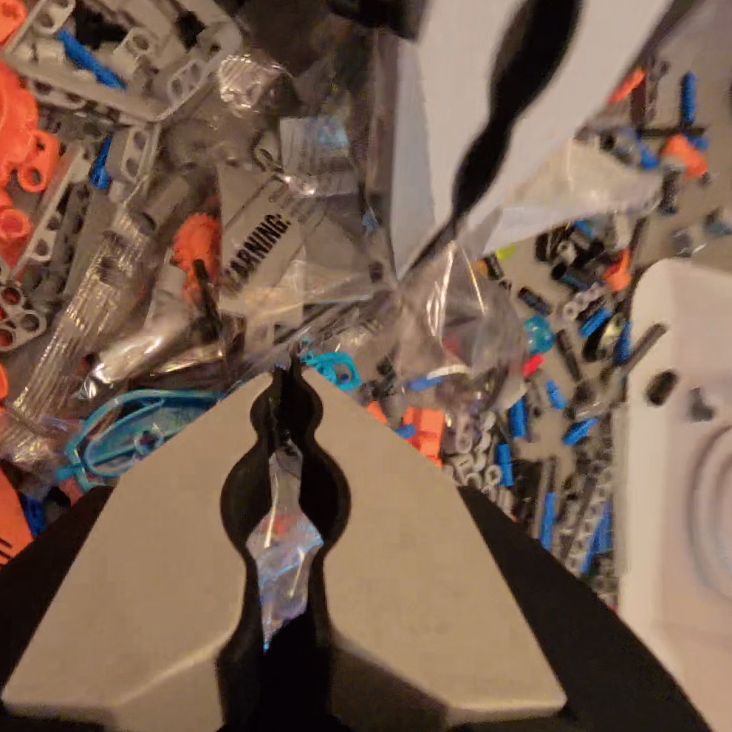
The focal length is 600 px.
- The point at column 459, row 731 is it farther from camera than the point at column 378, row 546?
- Nope.
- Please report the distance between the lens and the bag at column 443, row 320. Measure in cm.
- 20.0 cm from the camera.
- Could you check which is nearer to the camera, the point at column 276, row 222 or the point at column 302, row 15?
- It's the point at column 276, row 222.
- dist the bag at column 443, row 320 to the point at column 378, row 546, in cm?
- Estimated: 12.6 cm.
